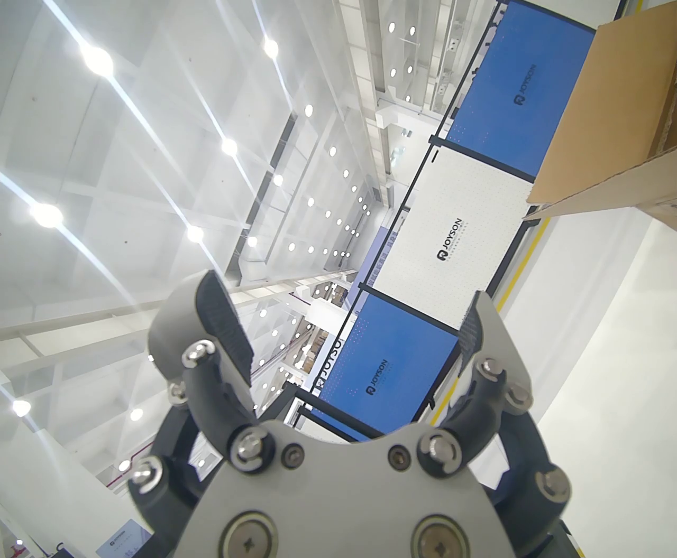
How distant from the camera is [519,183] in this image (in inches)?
83.04

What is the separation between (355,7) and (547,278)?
31.573 feet

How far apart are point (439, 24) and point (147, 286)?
11.947m

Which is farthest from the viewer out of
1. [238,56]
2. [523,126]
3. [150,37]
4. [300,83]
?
[300,83]

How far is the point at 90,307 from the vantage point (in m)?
5.613

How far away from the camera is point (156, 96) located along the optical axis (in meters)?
4.829

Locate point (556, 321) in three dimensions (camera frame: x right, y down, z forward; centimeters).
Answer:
(118.2, 23.6, 137.8)

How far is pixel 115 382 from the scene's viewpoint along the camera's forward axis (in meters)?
6.409

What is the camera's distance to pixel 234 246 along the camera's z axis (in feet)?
30.350

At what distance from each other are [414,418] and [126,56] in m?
7.189

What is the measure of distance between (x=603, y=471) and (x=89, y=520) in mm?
5563

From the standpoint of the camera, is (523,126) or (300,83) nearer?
(523,126)

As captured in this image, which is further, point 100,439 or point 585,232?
point 100,439

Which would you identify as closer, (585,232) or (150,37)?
(585,232)

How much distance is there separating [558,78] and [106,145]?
6.929 meters

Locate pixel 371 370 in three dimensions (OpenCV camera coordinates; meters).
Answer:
(0.244, 0.884, 2.440)

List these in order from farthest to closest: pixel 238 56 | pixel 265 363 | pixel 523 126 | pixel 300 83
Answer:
1. pixel 265 363
2. pixel 300 83
3. pixel 238 56
4. pixel 523 126

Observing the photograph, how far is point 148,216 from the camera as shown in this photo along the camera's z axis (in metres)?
5.871

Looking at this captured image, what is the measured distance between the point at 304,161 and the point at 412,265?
904.6 centimetres

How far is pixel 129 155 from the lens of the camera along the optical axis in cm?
493.3

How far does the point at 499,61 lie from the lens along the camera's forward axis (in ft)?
6.684

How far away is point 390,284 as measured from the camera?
236.1cm

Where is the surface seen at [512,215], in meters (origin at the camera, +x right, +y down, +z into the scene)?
(1.432, -0.548, 2.141)
